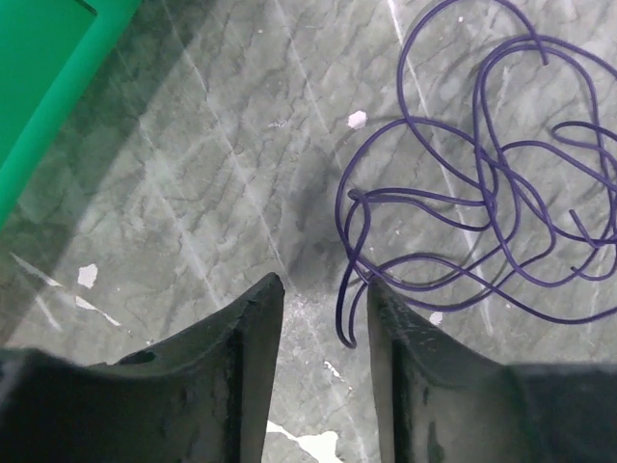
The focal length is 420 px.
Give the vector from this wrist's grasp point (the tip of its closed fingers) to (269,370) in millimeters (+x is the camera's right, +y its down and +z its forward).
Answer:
(-17, 23, -25)

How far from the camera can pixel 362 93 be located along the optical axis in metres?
0.15

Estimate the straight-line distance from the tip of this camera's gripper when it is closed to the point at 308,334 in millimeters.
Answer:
37

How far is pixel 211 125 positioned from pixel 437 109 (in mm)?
86

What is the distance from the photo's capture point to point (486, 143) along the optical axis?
0.553 feet

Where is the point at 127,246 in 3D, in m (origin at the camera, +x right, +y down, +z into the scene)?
(-0.064, 0.005, 0.153)

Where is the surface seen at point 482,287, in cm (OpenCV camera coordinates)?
(8.1, 2.6, 18.6)

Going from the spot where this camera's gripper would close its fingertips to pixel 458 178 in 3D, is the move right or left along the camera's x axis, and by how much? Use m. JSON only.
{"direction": "right", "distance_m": 0.057}

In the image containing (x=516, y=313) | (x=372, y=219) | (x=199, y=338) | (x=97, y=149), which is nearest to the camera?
(x=199, y=338)

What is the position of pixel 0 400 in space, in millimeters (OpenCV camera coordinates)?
(-24, 13, 34)

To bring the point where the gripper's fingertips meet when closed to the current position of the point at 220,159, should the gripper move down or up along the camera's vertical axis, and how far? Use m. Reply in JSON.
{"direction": "up", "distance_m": 0.044}

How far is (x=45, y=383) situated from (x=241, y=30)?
0.434 feet

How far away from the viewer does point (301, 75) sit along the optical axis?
149mm

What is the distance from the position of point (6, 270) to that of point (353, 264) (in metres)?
0.12

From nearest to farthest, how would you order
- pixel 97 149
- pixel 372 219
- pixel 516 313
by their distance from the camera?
1. pixel 97 149
2. pixel 372 219
3. pixel 516 313

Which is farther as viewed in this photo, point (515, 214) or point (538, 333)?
point (538, 333)

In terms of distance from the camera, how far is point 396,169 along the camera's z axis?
0.539ft

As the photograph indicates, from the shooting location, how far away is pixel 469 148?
16.8cm

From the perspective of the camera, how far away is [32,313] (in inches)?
6.01

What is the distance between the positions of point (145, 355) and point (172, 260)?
0.08 m

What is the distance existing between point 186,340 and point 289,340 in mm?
90

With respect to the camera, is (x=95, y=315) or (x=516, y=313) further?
(x=516, y=313)

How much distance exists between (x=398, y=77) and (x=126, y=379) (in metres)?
0.14

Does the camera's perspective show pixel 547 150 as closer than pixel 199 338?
No

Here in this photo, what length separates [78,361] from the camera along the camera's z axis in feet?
0.53

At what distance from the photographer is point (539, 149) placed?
174 mm

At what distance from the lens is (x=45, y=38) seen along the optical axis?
0.326 feet
